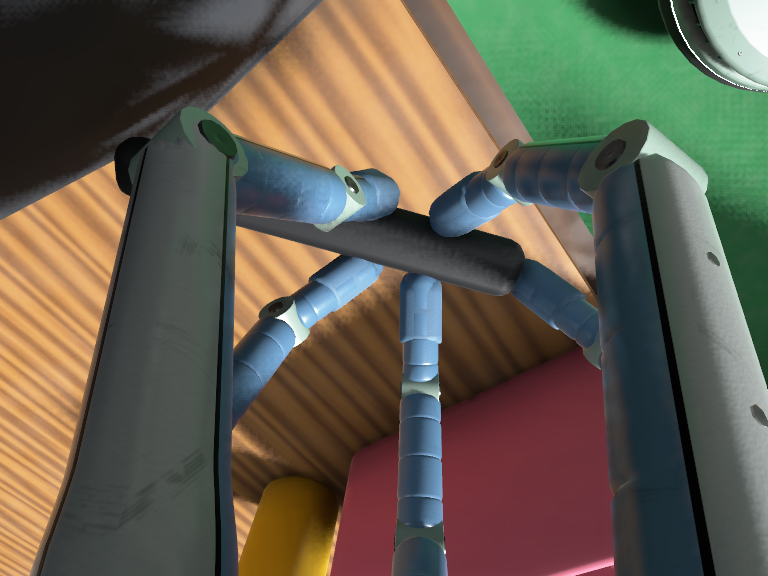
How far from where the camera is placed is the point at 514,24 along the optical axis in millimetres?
920

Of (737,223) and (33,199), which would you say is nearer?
(33,199)

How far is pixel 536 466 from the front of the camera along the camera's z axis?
31.4 cm

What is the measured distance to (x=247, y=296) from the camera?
379 millimetres

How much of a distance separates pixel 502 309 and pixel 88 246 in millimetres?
317

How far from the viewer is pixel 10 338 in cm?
42.7

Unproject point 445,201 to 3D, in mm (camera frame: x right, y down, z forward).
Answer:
(19, -26, 147)

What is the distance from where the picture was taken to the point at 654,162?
0.070 meters

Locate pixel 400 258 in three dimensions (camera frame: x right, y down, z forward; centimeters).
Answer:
(0.6, -1.0, 16.3)

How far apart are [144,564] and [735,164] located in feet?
4.140

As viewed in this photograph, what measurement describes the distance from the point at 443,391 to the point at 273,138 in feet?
0.792

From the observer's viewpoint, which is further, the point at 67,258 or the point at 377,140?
the point at 67,258

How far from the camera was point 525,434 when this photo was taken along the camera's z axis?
340mm

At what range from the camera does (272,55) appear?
0.941 ft

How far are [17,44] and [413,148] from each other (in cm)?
24.3

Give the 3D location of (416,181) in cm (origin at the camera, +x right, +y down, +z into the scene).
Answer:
(2.1, -7.0, 31.8)

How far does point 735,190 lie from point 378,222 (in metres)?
1.176

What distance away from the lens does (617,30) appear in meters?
0.909

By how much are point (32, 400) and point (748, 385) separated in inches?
22.48

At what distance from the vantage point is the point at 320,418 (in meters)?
0.442

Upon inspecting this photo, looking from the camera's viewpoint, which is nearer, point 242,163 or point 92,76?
point 242,163

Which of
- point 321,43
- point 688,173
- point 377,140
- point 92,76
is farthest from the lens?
point 377,140

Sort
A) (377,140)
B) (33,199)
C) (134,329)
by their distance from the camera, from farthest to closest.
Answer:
(377,140) > (33,199) > (134,329)
